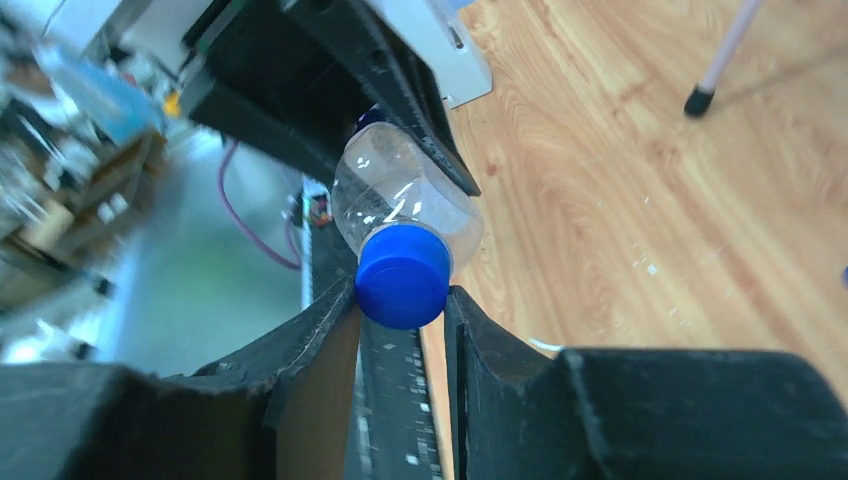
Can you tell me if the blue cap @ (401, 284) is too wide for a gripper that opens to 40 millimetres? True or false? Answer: false
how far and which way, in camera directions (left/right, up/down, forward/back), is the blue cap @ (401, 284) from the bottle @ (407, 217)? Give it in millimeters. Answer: 1 millimetre left; 21 millimetres down; 23 millimetres back
